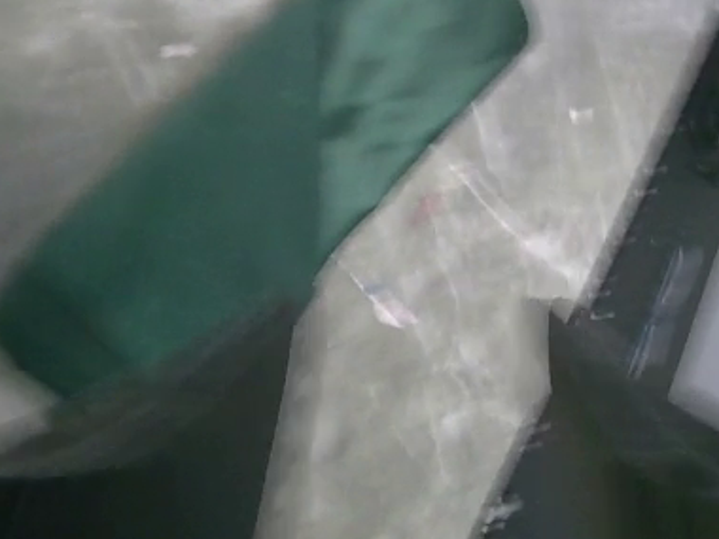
Question: What distance separates the spot at column 341, row 103 from the camera?
Answer: It's 0.284 m away.

Question: What distance separates the spot at column 59, row 305 from the camera?
Answer: It's 0.221 m away.

Question: What distance separates the spot at column 642, row 127 from the camera?
Answer: It's 0.463 m away.

